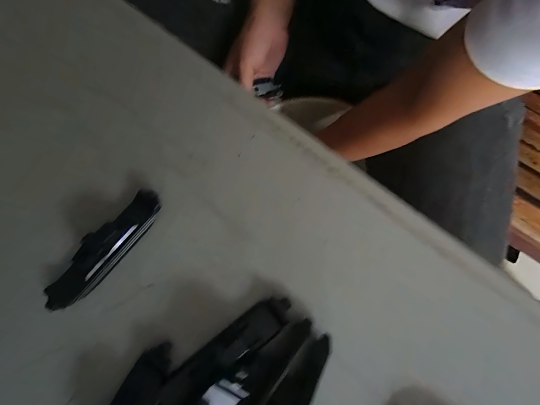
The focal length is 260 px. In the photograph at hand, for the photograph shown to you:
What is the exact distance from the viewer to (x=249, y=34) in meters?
0.304

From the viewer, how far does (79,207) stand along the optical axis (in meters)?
0.166

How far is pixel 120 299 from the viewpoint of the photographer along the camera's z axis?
15.0 centimetres

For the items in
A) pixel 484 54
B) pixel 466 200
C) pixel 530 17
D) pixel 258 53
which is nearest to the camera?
pixel 530 17

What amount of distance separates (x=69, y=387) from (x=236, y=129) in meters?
0.174

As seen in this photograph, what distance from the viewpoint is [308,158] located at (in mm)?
175

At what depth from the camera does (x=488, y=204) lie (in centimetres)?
27.3

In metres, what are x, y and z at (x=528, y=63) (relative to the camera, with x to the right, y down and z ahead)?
(0.153, -0.082, 0.156)

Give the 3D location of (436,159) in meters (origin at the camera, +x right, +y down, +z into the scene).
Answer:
(0.193, -0.049, 0.305)

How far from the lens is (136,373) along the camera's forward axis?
0.449ft

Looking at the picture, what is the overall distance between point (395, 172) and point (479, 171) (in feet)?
0.268

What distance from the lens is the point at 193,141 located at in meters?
0.177

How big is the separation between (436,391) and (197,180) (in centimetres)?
18.1

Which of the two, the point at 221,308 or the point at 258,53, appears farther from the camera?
the point at 258,53

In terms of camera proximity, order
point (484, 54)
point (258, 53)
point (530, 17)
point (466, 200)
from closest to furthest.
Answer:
point (530, 17)
point (484, 54)
point (466, 200)
point (258, 53)

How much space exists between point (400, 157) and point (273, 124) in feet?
0.728

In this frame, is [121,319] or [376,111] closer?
[121,319]

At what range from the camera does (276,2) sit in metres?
0.303

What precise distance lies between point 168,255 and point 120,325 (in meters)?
0.045

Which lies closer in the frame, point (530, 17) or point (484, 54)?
point (530, 17)

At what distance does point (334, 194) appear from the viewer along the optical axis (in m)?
0.168

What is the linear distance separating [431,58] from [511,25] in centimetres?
8.2

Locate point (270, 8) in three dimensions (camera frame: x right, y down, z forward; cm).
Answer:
(0.0, -22.2, 30.1)
